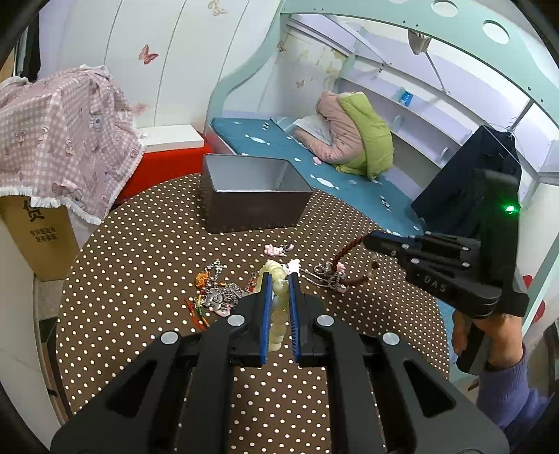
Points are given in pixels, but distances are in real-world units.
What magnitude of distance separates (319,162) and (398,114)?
846mm

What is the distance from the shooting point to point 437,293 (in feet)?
0.408

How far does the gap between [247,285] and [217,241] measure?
2.82 inches

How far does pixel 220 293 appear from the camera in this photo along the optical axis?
216 mm

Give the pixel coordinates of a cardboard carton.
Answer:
[35, 231]

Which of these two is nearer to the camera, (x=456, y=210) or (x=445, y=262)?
(x=445, y=262)

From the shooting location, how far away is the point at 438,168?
4.108ft

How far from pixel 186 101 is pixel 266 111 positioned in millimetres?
675

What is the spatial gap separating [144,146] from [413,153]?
185.4cm

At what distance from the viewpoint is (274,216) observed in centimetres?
30.3

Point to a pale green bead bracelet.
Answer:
(278,307)

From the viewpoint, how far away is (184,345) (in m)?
0.064

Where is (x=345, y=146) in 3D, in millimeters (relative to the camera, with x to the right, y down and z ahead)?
(420, -502, 1262)

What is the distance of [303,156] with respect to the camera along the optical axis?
132.5 cm

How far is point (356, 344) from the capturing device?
0.065m

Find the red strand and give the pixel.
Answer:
(347, 247)

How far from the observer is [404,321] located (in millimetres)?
261

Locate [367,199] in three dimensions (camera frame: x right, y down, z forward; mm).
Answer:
(520, -150, 1193)

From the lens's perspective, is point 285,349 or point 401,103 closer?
point 285,349

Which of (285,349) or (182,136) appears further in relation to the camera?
(182,136)
